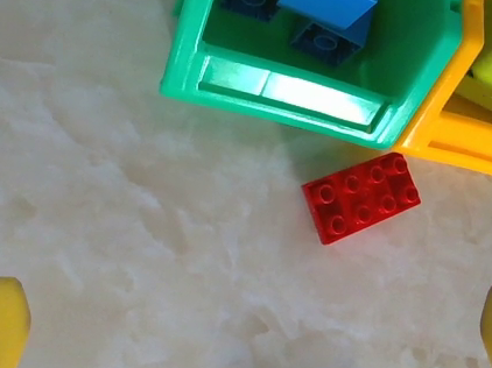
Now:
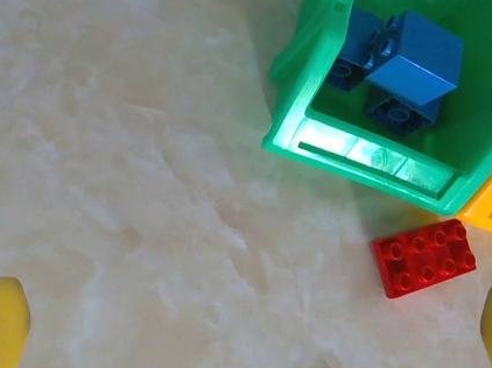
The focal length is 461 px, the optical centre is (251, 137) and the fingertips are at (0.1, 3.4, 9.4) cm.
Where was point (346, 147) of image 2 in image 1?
[259, 84]
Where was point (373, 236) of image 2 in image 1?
[306, 179]
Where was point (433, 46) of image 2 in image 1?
out of view
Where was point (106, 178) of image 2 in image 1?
out of view
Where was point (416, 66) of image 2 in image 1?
out of view
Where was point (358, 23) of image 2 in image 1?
out of view
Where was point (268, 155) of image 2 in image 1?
[177, 102]
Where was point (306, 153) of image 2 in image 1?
[211, 95]
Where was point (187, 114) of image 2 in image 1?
[78, 65]
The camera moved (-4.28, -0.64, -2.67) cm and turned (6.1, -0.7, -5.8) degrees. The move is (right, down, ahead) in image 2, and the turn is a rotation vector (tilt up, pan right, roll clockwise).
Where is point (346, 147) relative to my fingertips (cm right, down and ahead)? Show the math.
In image 1: (259, 84)
Lens distortion: small
Corrected for the turn = (259, 84) rotated by (-6.1, 0.7, 5.8) degrees = (267, 135)
Parallax in x = 267 - 346 = -79 px
Pixels from centre = 267 - 251 = 16 px
Depth = (focal length · move right - pixels from centre · move ahead) / parallax = (461 · (-4.28) - 16 · (-2.67)) / (-79) = (-1973.08 - (-42.72)) / (-79) = -1930.36 / (-79) = 24.4 cm
Right of the camera = (x - centre x) · depth / focal length = (346 - 251) · 24.4 / 461 = 5.0 cm
Down from the camera = (y - centre y) · depth / focal length = (147 - 137) · 24.4 / 461 = 0.5 cm
From the fingertips = (right, down, depth) - fingertips = (5.0, 0.5, 24.4) - (0.1, 3.4, 9.4) = (4.9, -2.9, 15.0) cm
Between the fingers? no
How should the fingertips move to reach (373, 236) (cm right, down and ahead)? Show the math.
In image 1: (306, 179)
Lens distortion: small
Corrected for the turn = (306, 179) rotated by (-6.1, 0.7, 5.8) degrees = (306, 235)
Parallax in x = 306 - 373 = -67 px
Pixels from centre = 306 - 251 = 55 px
Depth = (focal length · move right - pixels from centre · move ahead) / parallax = (461 · (-4.28) - 55 · (-2.67)) / (-67) = (-1973.08 - (-146.85)) / (-67) = -1826.23 / (-67) = 27.3 cm
Right of the camera = (x - centre x) · depth / focal length = (373 - 251) · 27.3 / 461 = 7.2 cm
Down from the camera = (y - centre y) · depth / focal length = (236 - 137) · 27.3 / 461 = 5.9 cm
From the fingertips = (right, down, depth) - fingertips = (7.2, 5.9, 27.3) - (0.1, 3.4, 9.4) = (7.1, 2.5, 17.9) cm
Between the fingers? no
